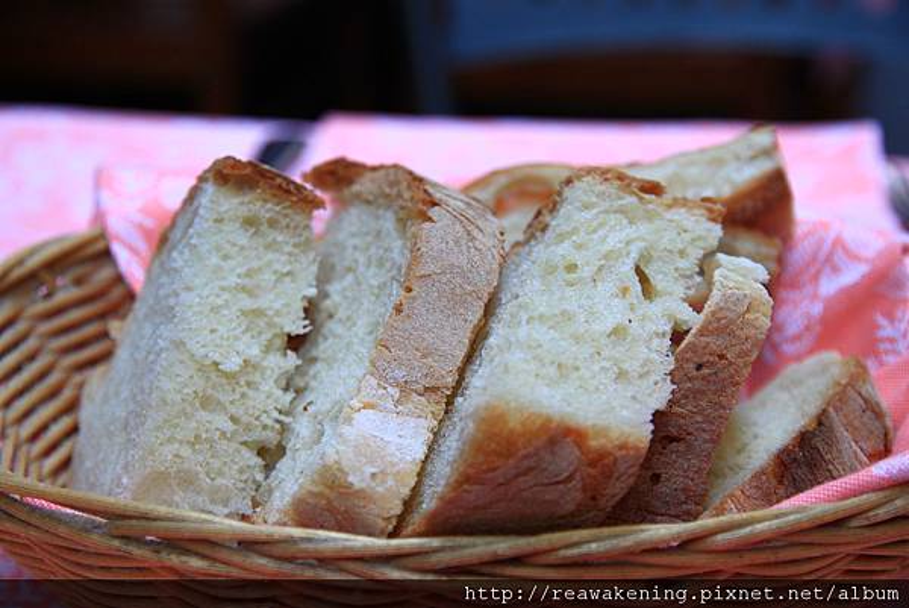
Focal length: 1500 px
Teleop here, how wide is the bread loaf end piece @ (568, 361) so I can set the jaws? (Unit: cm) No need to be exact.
roughly 4 cm
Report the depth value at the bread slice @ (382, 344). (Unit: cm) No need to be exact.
roughly 36 cm
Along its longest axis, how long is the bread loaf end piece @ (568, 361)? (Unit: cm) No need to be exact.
roughly 9 cm
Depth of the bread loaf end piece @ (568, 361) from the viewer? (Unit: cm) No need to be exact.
roughly 34 cm
